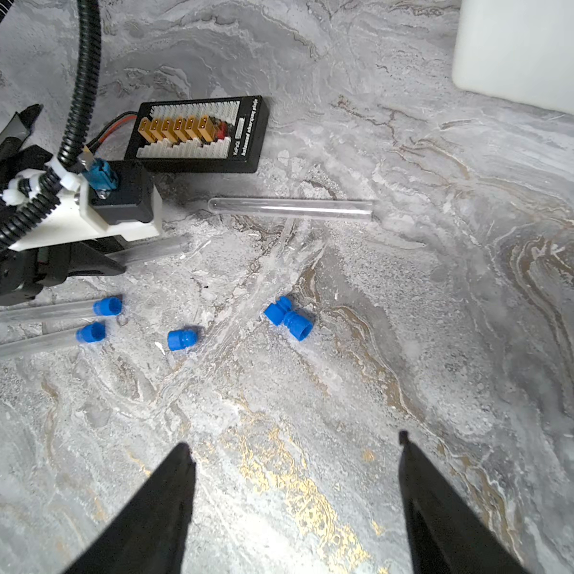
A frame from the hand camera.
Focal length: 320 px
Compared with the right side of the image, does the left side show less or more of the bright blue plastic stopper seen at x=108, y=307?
more
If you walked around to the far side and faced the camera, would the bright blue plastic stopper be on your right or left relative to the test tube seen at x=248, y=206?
right
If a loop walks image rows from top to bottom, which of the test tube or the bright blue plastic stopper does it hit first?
the test tube
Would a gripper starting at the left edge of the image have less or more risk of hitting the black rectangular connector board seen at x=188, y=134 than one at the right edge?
more
